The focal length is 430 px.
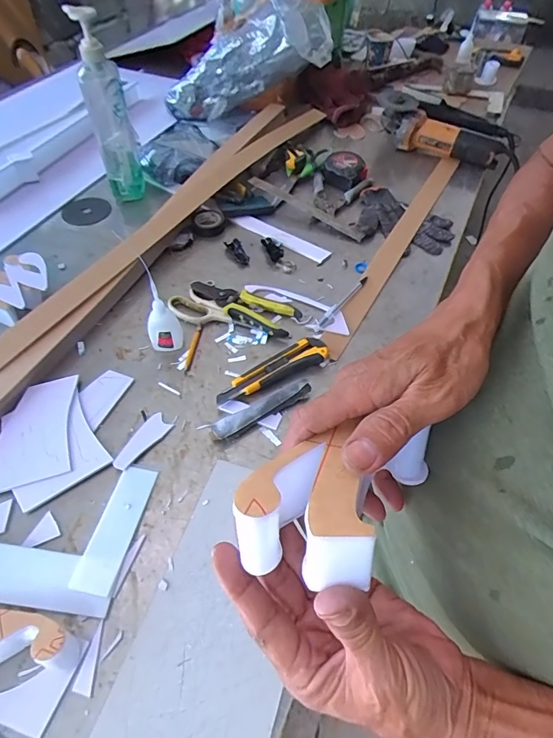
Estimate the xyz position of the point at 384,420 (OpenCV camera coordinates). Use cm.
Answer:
(5.8, 2.7, 23.2)

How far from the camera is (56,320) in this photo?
0.601 m

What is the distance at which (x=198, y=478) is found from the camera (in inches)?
19.37

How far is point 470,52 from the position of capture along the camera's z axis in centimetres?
127.3

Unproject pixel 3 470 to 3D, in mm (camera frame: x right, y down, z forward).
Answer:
(-303, 113, 482)

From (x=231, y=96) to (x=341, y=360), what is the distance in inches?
30.16

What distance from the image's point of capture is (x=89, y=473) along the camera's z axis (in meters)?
0.488

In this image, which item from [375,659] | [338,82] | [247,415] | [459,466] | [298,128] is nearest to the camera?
[375,659]

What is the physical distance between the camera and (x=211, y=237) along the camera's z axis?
77.3 centimetres

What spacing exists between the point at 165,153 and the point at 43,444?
0.604 meters

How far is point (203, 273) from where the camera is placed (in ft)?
2.353

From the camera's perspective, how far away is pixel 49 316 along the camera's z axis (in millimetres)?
596

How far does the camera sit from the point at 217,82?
3.247ft

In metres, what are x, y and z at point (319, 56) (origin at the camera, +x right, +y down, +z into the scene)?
(0.094, -0.688, 0.957)

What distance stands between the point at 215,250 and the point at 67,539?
505 mm

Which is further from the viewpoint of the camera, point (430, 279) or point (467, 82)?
point (467, 82)

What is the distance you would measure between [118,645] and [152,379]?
30.1 cm

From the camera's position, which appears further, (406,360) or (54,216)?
(54,216)

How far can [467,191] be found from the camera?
92.0 centimetres

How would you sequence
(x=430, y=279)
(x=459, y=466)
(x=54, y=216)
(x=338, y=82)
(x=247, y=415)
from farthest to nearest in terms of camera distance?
(x=338, y=82), (x=54, y=216), (x=430, y=279), (x=247, y=415), (x=459, y=466)

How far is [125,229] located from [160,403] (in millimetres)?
407

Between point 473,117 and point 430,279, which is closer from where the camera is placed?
point 430,279

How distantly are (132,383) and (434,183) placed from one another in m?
0.743
